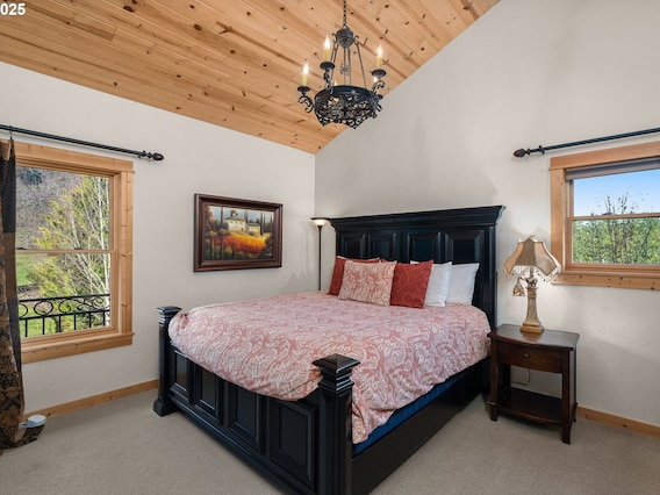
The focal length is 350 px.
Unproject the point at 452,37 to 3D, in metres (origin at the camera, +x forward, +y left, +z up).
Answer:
(3.46, -1.25, 2.13)

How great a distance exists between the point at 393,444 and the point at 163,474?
1.35 m

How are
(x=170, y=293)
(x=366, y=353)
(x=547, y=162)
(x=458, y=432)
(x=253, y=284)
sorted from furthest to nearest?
(x=253, y=284), (x=170, y=293), (x=547, y=162), (x=458, y=432), (x=366, y=353)

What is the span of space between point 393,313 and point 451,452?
987 millimetres

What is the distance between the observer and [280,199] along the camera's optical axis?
14.5 feet

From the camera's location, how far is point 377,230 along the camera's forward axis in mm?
3908

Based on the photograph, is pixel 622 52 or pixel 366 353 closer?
pixel 366 353

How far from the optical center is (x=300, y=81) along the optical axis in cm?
349

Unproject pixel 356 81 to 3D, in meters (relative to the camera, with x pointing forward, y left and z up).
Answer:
(3.60, -0.28, 1.73)

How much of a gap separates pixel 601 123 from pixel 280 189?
3.30 meters

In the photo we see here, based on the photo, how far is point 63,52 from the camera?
8.62 feet

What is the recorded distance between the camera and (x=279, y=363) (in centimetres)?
181

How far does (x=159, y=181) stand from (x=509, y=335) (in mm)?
3369

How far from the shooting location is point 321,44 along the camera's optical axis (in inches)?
121

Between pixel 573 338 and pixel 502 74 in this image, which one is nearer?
pixel 573 338

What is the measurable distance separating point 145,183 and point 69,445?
2.12 m

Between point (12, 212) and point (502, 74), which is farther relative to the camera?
point (502, 74)

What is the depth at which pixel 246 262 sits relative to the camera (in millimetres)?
4040

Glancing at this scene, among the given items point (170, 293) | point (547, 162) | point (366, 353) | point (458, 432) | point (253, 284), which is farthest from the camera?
point (253, 284)

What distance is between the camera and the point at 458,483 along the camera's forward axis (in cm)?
191

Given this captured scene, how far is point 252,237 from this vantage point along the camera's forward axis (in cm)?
410

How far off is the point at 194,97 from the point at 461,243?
9.54 feet

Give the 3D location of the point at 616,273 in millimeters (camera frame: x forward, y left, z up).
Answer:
(2592, -2228, -204)
